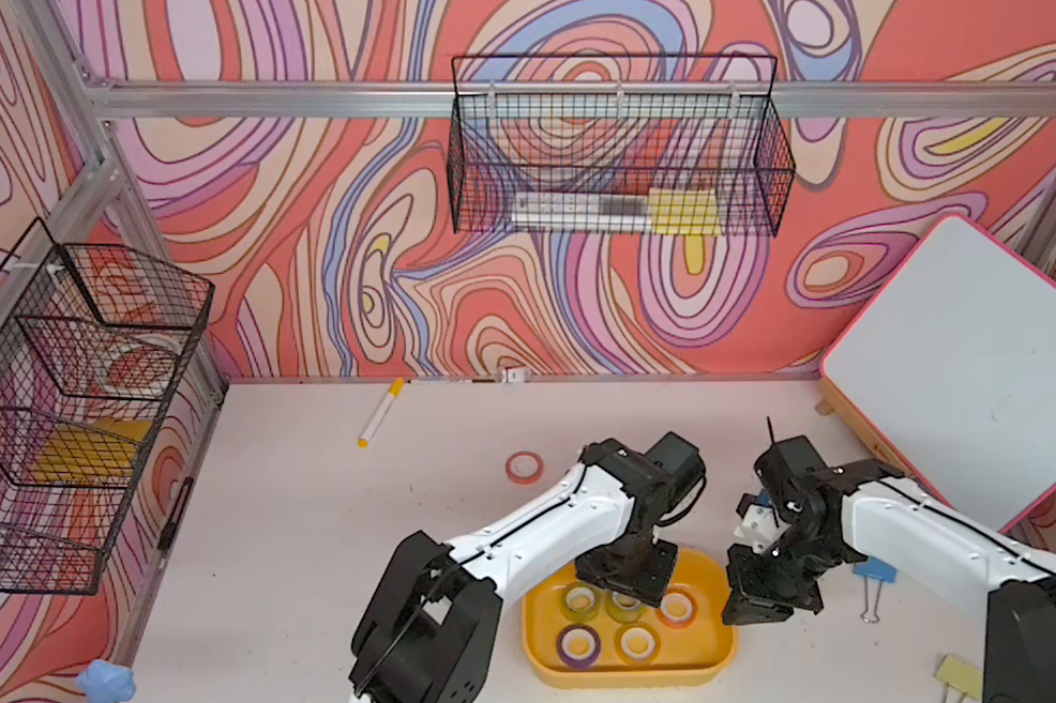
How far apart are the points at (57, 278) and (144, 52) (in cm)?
27.8
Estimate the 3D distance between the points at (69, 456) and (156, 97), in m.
0.446
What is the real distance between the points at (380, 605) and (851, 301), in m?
0.865
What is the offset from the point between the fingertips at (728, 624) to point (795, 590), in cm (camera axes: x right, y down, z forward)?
4.5, -5.7, -10.3
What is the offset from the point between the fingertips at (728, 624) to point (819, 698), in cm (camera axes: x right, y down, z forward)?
10.8, 8.8, 1.0
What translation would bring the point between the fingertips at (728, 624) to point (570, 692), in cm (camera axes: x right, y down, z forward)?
-18.2, 8.1, 0.7
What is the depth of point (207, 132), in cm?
94.9
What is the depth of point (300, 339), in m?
1.210
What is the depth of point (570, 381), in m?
1.262
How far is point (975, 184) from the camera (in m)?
1.021
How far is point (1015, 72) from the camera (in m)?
0.910
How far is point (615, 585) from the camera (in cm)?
85.1
